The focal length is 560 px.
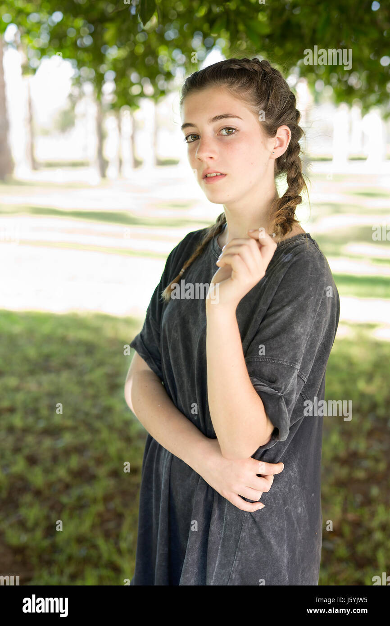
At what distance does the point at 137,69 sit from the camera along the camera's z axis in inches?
166

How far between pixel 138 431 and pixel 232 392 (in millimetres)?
3842

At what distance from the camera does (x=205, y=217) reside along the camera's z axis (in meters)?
17.8

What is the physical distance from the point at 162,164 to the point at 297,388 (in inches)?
1382

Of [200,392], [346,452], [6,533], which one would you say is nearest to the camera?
[200,392]

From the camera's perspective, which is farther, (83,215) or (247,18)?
(83,215)

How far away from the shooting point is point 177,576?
184 cm

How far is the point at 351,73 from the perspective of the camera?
4.27 meters

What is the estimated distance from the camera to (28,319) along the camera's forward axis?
8.33 metres

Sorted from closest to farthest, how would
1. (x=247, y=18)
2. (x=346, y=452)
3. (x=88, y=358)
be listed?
(x=247, y=18)
(x=346, y=452)
(x=88, y=358)

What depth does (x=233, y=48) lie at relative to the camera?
109 inches

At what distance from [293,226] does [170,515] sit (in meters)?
1.02

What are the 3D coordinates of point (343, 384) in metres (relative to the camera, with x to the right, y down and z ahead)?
(1.56, 0.75, 5.86)

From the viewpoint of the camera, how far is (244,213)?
1644 mm

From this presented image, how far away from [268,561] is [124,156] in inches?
1449

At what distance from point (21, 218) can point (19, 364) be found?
36.5ft

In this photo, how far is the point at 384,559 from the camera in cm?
342

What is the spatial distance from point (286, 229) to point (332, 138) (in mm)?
618

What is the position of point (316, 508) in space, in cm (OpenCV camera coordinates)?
(38, 62, 176)

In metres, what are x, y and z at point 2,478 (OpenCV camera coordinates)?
(-1.45, 1.25, 4.20)

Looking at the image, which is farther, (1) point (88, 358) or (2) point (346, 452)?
(1) point (88, 358)

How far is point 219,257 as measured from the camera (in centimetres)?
178

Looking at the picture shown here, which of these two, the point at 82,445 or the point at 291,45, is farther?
the point at 82,445
